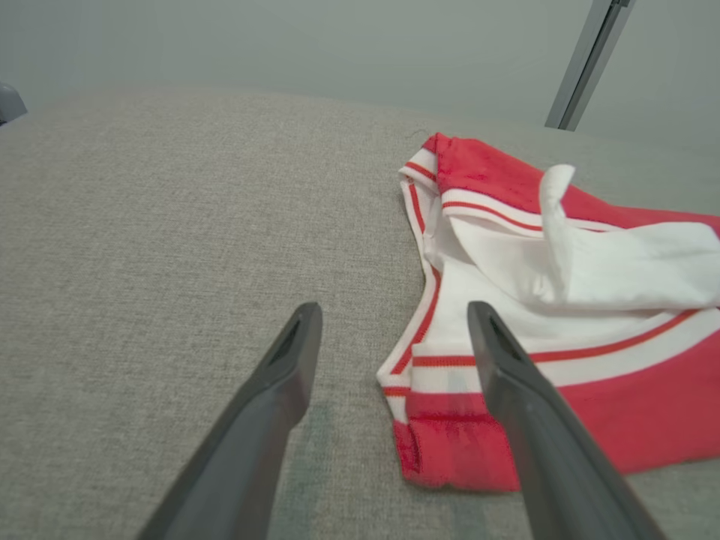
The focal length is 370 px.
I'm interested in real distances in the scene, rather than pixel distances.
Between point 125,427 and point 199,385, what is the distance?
0.026m

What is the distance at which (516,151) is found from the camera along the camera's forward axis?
0.287m

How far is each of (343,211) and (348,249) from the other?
0.032m

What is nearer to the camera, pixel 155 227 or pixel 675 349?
pixel 675 349

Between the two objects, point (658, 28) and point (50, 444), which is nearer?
point (50, 444)

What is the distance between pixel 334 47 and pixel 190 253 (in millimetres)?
478

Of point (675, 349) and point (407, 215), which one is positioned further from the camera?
point (407, 215)

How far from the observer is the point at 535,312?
0.495 feet

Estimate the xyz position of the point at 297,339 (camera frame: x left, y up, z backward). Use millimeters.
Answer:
(15, -17, -92)

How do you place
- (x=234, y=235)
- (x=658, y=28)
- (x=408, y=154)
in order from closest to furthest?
(x=234, y=235) < (x=408, y=154) < (x=658, y=28)

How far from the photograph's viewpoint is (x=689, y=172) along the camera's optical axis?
0.291 metres

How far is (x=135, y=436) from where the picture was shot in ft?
0.431

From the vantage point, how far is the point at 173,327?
0.523ft

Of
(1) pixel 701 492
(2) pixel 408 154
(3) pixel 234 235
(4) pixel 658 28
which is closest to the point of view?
(1) pixel 701 492

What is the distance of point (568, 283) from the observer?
0.140m

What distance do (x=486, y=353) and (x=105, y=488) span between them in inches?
4.91

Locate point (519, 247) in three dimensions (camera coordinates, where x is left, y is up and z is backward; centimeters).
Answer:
(-7.1, 1.0, -15.9)

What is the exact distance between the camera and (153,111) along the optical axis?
314mm

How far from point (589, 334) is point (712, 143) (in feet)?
2.444

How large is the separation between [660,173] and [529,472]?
1.092ft

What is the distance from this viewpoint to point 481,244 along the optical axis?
0.542 ft

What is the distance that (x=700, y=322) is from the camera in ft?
0.484

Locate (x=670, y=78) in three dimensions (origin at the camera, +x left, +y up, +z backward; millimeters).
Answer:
(-498, 311, -524)
